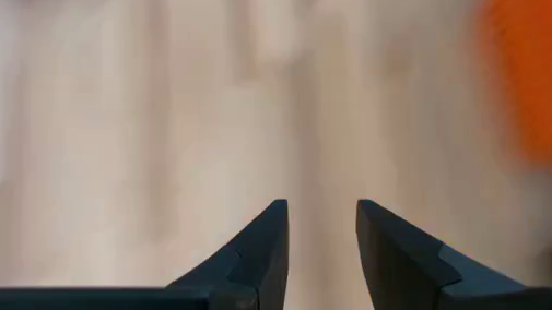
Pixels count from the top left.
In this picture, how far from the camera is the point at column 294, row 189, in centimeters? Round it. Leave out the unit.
32
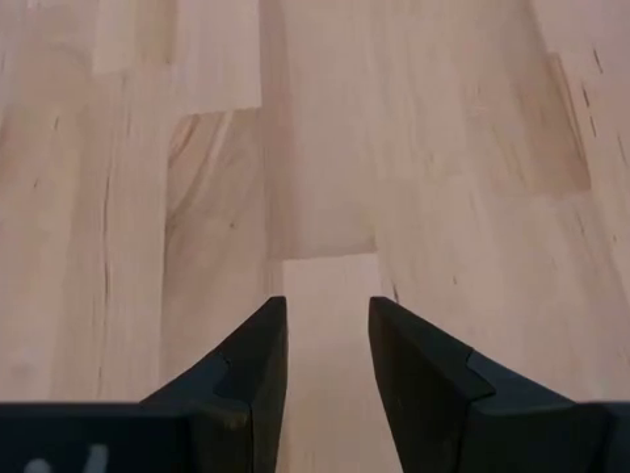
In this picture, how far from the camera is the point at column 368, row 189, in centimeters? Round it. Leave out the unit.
19
